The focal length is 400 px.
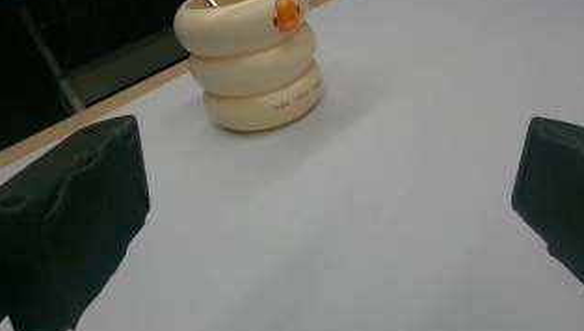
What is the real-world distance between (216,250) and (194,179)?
0.077 meters

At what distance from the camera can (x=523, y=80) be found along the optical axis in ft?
0.966

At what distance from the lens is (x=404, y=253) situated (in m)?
0.196

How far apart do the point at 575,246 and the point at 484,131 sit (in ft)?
0.659

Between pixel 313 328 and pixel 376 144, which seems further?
pixel 376 144

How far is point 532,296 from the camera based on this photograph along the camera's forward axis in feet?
0.537

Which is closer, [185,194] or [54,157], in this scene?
[54,157]

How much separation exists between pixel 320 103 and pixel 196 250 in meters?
0.166

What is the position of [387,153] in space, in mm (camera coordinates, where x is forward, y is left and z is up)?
(262, -63, 8)

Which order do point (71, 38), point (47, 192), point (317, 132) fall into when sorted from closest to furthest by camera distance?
point (47, 192) → point (317, 132) → point (71, 38)

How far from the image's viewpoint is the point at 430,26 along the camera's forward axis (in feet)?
1.370

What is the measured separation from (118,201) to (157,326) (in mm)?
136

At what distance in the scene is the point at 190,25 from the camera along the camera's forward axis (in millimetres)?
275

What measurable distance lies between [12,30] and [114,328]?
1640 mm

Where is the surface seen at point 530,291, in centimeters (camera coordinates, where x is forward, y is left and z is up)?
(16.6, -9.9, -5.2)

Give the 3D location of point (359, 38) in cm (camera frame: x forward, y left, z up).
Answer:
(43.6, -7.5, 14.0)

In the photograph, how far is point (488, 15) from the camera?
408mm

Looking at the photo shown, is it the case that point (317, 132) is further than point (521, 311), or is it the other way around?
point (317, 132)

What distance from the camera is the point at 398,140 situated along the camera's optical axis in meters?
0.271

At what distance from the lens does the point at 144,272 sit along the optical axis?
0.227m

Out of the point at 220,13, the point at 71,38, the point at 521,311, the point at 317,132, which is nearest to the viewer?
the point at 521,311

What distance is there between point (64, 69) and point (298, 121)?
1.603m

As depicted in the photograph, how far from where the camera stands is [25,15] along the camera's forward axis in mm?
1392
